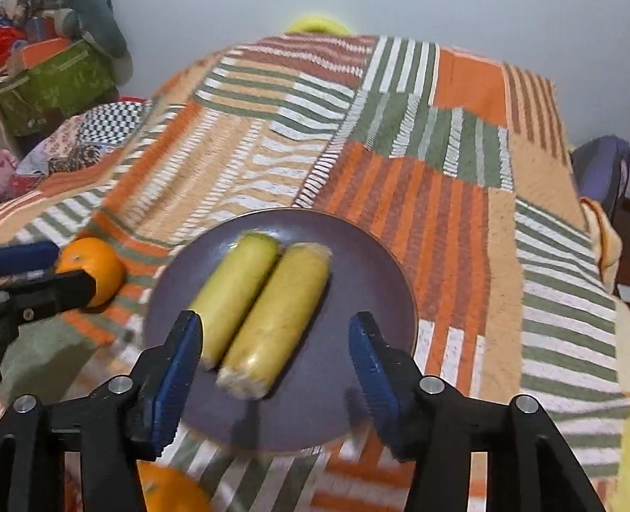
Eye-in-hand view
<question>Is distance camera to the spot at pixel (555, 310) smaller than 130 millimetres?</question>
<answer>No.</answer>
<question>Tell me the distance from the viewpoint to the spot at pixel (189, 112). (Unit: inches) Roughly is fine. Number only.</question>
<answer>15</answer>
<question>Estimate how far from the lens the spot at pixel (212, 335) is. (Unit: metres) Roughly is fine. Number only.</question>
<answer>0.20</answer>
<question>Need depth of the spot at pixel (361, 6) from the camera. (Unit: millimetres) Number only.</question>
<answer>927</answer>
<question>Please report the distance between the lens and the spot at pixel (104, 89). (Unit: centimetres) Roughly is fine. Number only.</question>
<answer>120</answer>
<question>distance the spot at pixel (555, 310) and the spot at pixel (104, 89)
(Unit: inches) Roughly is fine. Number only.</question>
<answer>68</answer>
